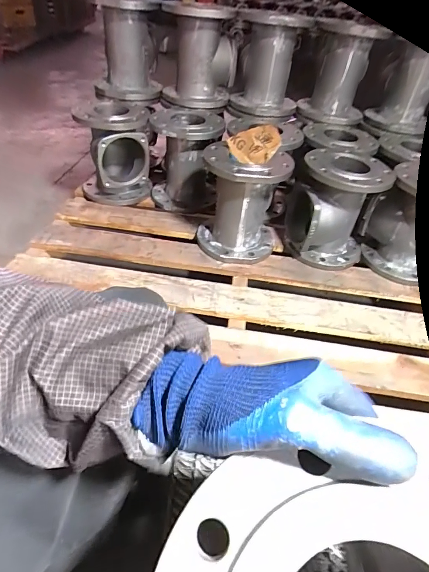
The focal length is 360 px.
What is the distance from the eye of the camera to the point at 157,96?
3.509 feet

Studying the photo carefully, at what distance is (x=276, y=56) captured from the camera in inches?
38.11

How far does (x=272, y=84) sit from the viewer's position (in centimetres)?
102.8

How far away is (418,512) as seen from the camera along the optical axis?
182 mm

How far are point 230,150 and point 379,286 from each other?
50.5 centimetres

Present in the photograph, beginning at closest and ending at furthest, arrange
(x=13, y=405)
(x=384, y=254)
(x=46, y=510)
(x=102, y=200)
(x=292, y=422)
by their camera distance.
(x=292, y=422) → (x=13, y=405) → (x=46, y=510) → (x=384, y=254) → (x=102, y=200)

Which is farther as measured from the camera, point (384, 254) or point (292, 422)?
point (384, 254)

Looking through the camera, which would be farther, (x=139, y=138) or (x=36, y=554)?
(x=139, y=138)

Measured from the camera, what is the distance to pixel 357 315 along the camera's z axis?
823 mm

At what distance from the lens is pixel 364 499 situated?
18.4 centimetres

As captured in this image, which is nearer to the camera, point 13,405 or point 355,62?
point 13,405

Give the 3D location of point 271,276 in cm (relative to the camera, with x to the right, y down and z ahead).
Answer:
(14.5, -2.3, 91.6)

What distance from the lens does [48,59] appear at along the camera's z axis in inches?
90.90

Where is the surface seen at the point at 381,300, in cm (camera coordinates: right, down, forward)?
(41.6, 3.6, 88.7)

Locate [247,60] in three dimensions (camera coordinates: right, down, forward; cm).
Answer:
(9.2, -62.7, 99.0)

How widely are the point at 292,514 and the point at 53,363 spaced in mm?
159

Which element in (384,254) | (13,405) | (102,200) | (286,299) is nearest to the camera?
(13,405)

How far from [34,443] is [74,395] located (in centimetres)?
4.8

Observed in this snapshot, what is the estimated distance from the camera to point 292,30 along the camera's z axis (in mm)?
908

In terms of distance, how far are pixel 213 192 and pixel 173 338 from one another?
1027mm

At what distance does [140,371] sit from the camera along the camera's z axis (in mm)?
194

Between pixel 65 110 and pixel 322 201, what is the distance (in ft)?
5.32

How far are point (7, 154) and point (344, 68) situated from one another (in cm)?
143.0
